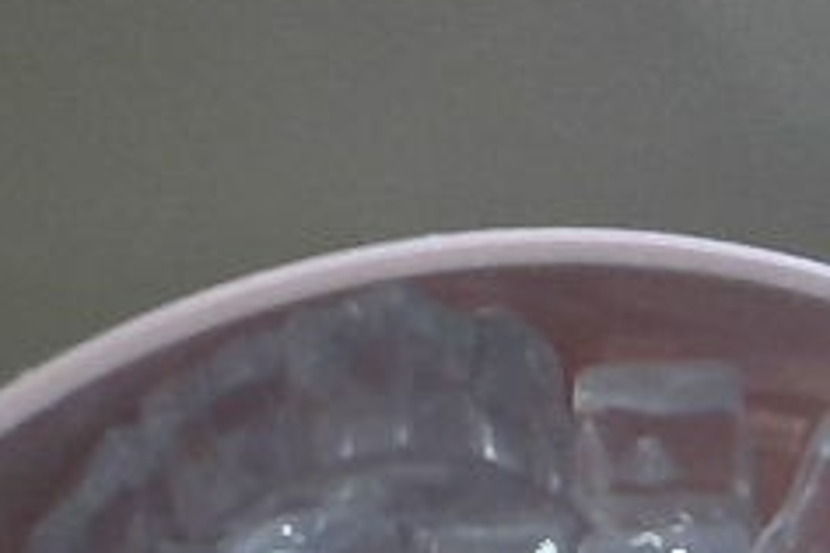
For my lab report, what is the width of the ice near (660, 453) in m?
approximately 0.022 m
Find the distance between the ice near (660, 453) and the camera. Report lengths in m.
approximately 0.206 m
